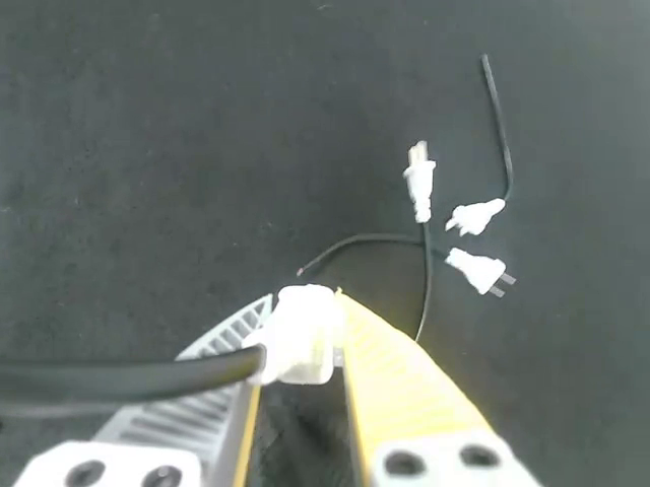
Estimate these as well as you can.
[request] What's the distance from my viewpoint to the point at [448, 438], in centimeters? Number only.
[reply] 8.0
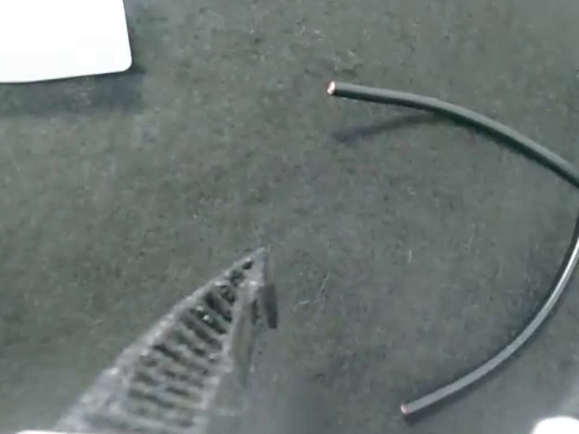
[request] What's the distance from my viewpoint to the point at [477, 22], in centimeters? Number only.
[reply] 21.8
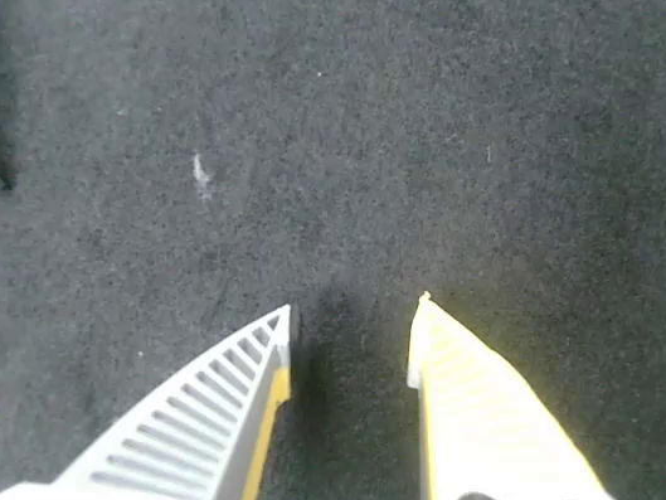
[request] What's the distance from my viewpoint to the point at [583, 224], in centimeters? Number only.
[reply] 14.8
